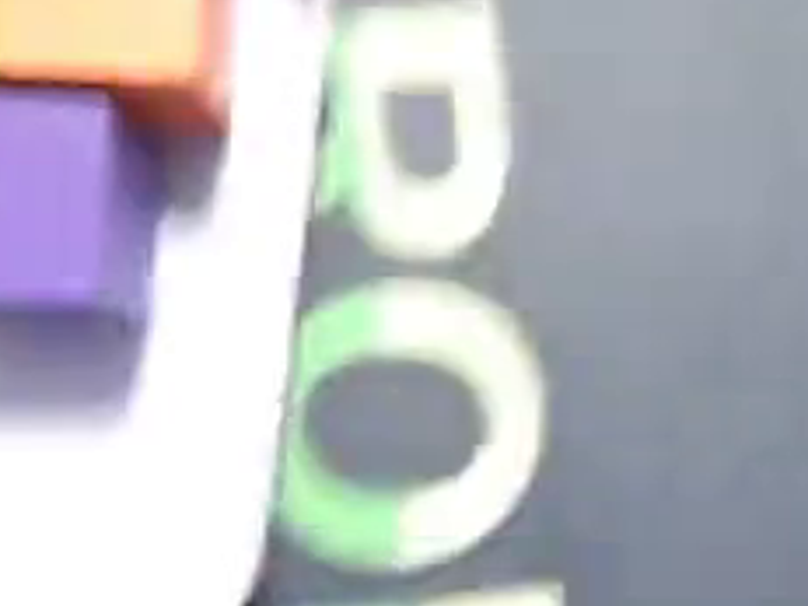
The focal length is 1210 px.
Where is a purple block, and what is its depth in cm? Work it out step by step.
Position in the image: (26, 187)
Edge pixels: (27, 89), (27, 306)
Apparent size = 306 - 89 = 217 px
True size ≈ 2.6 cm
Distance from the camera = focal length * true size / apparent size = 1210 * 2.6 / 217 = 14.5 cm
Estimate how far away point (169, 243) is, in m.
0.164
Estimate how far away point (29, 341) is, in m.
0.162
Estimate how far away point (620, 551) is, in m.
0.166
